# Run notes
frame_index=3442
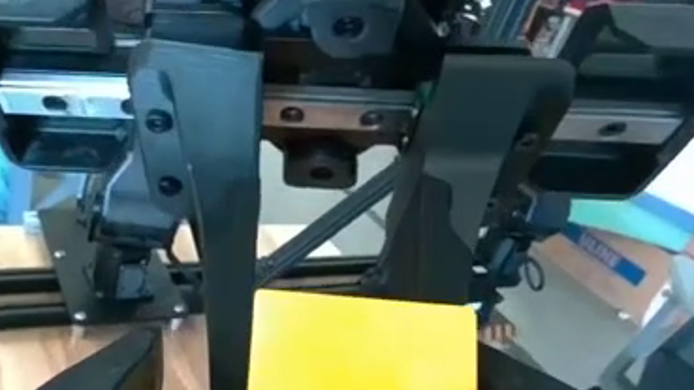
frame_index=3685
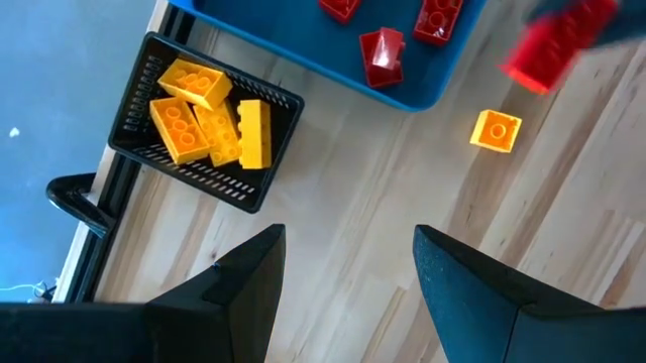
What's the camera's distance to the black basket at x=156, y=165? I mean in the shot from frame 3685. ~0.30 m
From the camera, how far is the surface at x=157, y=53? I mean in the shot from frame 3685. ~0.30 m
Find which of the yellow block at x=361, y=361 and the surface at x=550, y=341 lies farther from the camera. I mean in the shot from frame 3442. the surface at x=550, y=341
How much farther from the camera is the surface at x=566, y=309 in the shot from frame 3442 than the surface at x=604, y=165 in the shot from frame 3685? 3.03 m
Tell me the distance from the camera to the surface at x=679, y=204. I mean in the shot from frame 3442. ~3.65 m
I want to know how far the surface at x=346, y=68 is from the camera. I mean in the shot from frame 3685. ~0.33 m
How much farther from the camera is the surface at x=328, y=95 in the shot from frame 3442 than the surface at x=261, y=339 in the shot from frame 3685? 0.09 m
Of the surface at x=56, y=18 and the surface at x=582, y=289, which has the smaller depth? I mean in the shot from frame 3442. the surface at x=56, y=18
